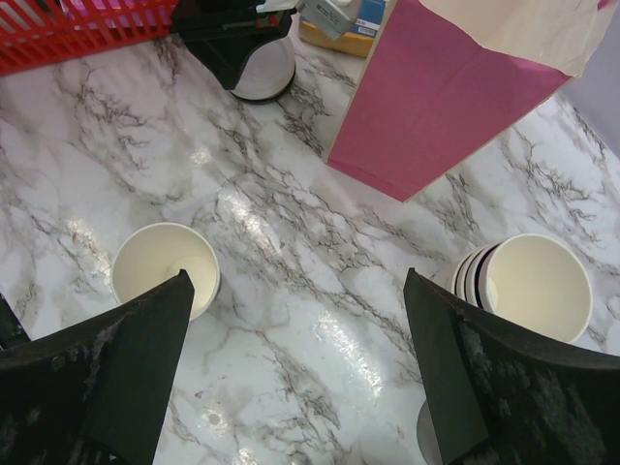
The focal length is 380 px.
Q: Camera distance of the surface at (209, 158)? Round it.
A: approximately 45 cm
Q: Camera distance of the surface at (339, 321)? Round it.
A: approximately 43 cm
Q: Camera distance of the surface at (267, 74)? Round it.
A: approximately 45 cm
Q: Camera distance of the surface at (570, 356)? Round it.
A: approximately 7 cm
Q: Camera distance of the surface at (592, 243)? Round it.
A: approximately 48 cm
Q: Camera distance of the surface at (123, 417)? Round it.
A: approximately 10 cm
